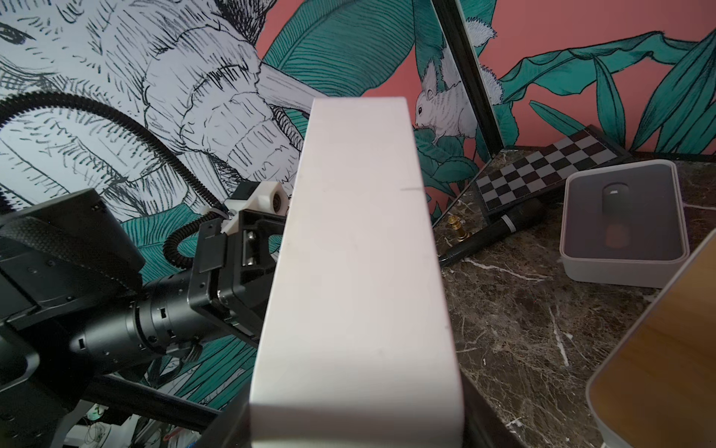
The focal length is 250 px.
- Less than 3 cm from the camera: is that where the spot at x=450, y=387 is? Reply YES or NO.
= NO
- Less than 40 cm from the camera: is that where the spot at x=521, y=203 is? Reply YES or NO.
= NO
- Less than 10 cm from the camera: is that where the spot at x=236, y=217 is? Reply YES or NO.
= NO
